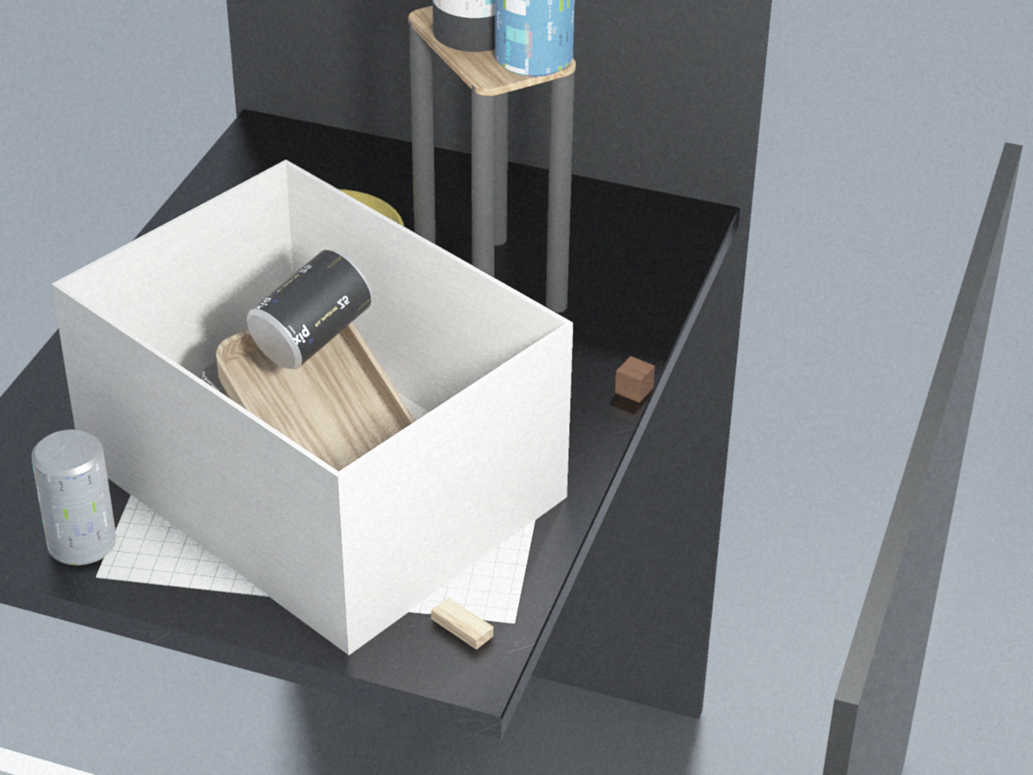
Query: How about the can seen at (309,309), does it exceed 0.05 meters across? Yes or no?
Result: yes
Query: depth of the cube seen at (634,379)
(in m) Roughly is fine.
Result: 2.2 meters
